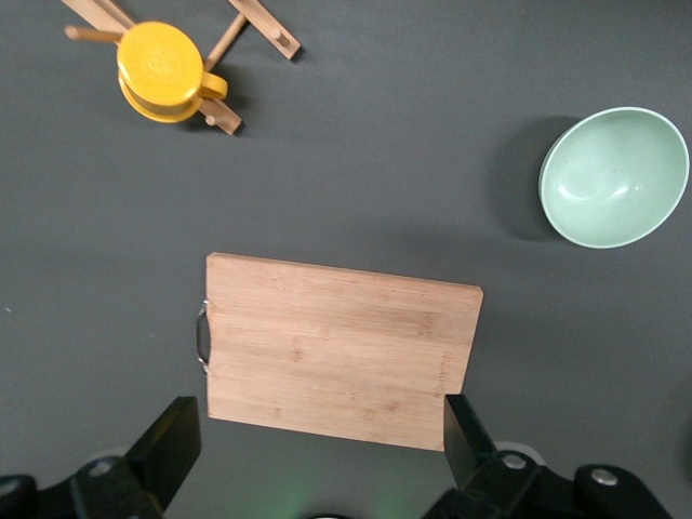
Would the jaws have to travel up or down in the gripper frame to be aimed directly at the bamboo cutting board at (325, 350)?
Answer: down
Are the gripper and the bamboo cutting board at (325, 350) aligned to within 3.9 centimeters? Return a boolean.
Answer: false
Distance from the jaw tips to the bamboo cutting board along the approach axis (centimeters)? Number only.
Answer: 36.2
